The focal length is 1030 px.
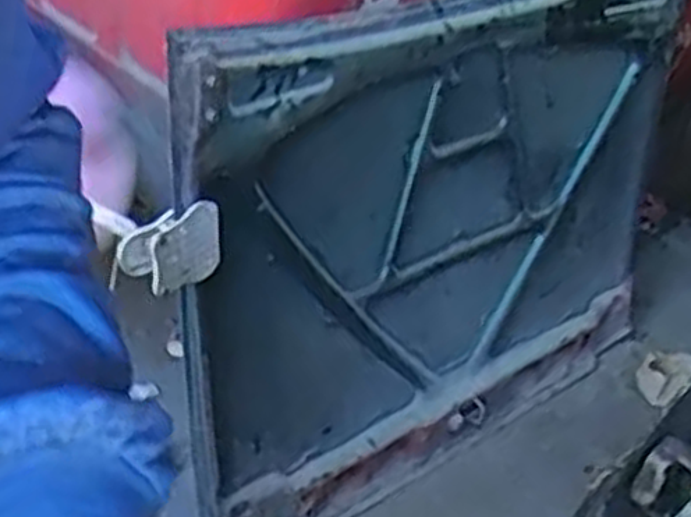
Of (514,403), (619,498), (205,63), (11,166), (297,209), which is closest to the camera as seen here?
(11,166)

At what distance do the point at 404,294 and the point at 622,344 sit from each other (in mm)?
770

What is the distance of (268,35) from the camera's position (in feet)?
4.37

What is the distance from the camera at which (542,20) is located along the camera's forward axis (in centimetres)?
167.7

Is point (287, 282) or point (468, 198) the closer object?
point (287, 282)

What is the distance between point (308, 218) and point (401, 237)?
0.23 metres

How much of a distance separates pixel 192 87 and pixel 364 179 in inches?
15.70

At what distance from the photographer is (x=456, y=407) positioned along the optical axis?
6.511 ft

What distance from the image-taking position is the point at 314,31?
1.41 meters

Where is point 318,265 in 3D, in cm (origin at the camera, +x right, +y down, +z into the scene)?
(-4.3, 1.1, 161.6)

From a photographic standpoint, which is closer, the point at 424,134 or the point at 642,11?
the point at 424,134

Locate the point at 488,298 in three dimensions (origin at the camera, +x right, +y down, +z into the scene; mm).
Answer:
(286, 82, 2065)

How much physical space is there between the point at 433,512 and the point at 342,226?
638 mm

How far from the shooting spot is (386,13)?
1.45m

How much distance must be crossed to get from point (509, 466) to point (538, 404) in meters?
0.20

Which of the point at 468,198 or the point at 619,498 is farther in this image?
the point at 468,198

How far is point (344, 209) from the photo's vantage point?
63.05 inches

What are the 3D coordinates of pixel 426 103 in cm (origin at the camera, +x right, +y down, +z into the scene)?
(12.6, -23.8, 160.9)

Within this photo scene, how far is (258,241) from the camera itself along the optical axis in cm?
147.5

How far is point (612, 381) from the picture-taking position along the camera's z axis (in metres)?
2.29

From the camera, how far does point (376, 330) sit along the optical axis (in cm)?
176.7

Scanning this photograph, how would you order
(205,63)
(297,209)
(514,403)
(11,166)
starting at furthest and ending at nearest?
(514,403) > (297,209) > (205,63) > (11,166)

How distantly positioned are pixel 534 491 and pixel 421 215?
62.5cm
